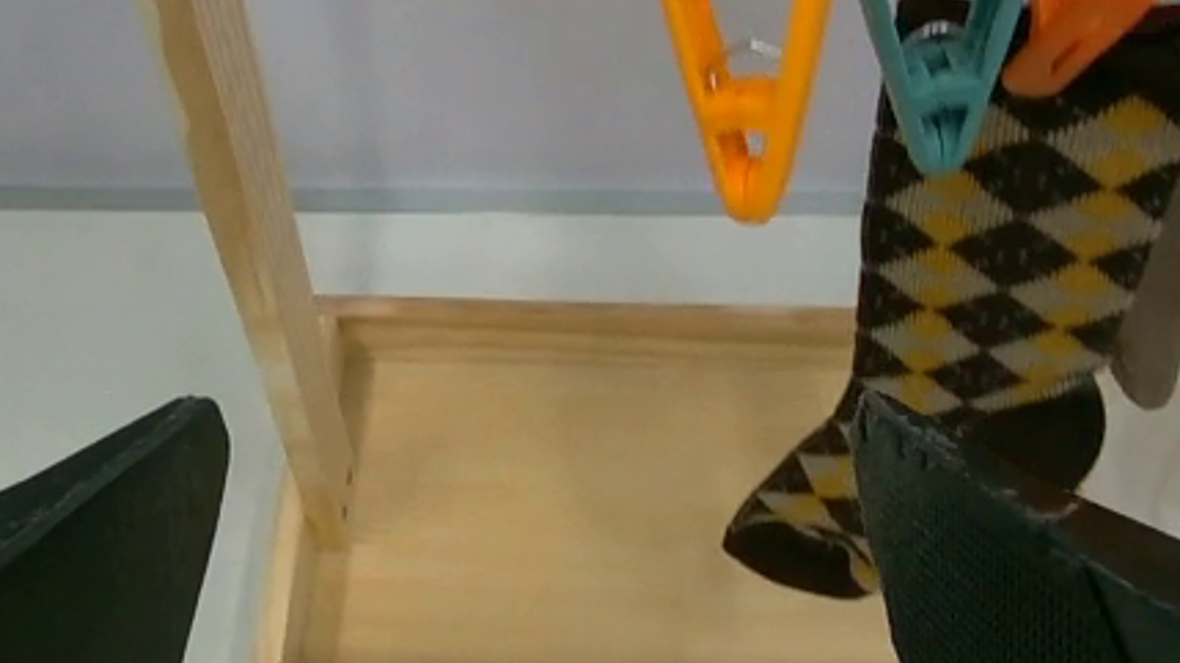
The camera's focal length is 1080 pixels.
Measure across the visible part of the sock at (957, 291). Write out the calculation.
True size: about 8.2 cm
Edge pixels: (862, 257), (1113, 347)
Size in pixels = sqrt((1113 - 862)^2 + (347 - 257)^2) = 267 px
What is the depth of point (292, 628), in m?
0.540
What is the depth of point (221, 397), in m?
0.663
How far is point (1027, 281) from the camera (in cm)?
30.5
